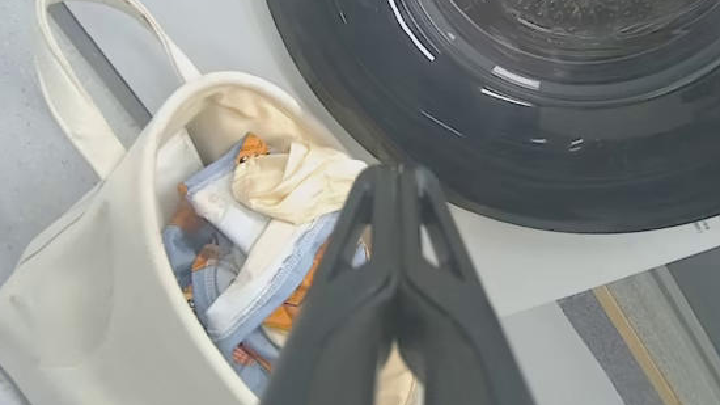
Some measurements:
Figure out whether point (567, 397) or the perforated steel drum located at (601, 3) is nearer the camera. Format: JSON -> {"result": "perforated steel drum located at (601, 3)"}
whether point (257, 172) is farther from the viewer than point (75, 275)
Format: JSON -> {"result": true}
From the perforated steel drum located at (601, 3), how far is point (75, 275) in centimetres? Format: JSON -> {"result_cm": 45.8}
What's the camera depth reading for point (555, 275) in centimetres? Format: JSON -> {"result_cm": 63.8}
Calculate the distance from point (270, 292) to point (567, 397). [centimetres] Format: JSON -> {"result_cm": 105.9}
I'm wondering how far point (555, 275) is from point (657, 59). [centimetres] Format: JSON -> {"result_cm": 23.9}
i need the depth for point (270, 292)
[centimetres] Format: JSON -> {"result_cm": 50.4}
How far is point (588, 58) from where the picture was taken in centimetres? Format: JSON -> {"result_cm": 53.5}
